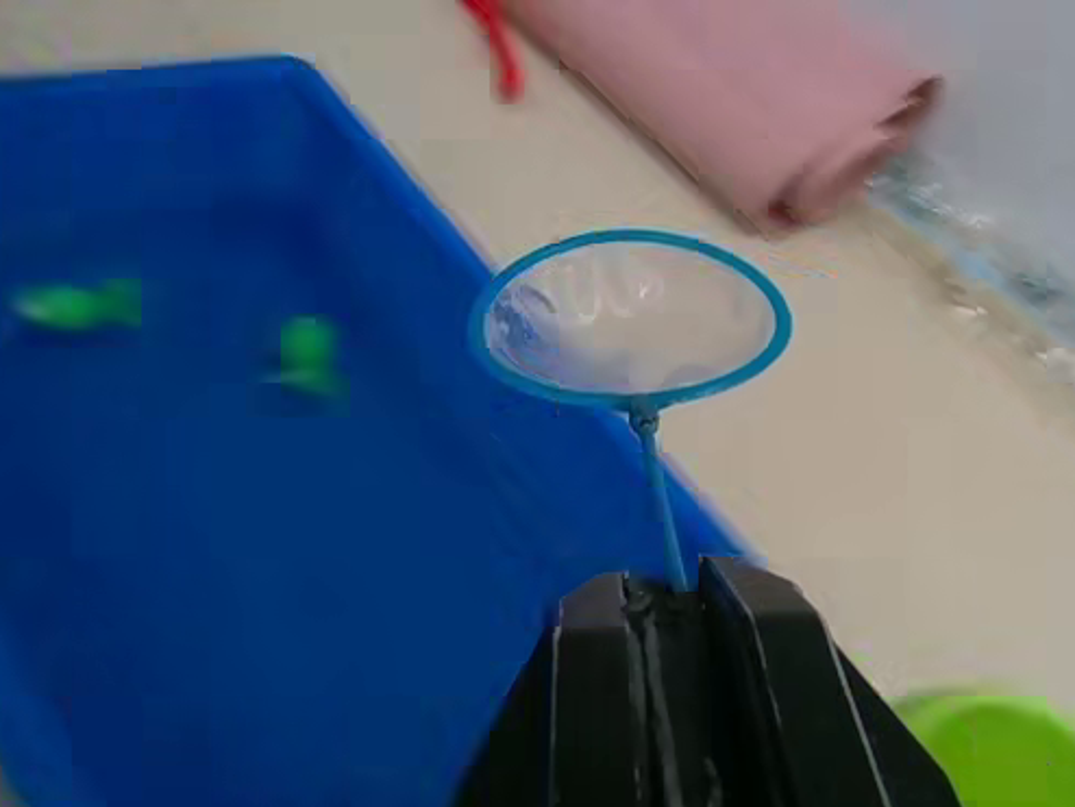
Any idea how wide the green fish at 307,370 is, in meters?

That'd be about 0.020 m.

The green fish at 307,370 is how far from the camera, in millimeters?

The green fish at 307,370 sits about 312 mm away.

